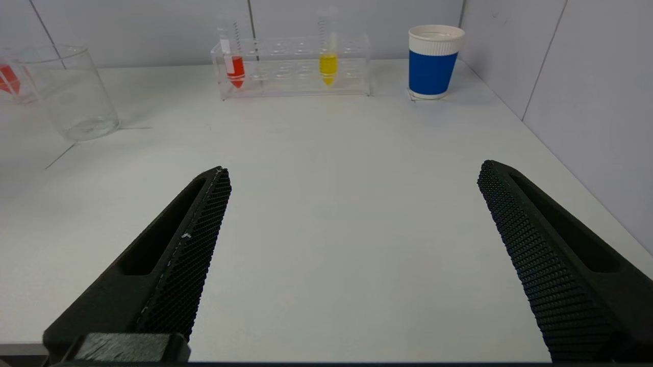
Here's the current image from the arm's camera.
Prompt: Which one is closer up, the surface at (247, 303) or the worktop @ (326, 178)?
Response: the surface at (247, 303)

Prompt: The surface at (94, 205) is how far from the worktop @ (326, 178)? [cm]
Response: 24 centimeters

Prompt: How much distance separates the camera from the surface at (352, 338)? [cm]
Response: 22 centimeters

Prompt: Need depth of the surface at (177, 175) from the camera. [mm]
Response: 369 millimeters

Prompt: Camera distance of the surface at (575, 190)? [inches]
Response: 13 inches

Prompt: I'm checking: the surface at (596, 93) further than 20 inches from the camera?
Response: no

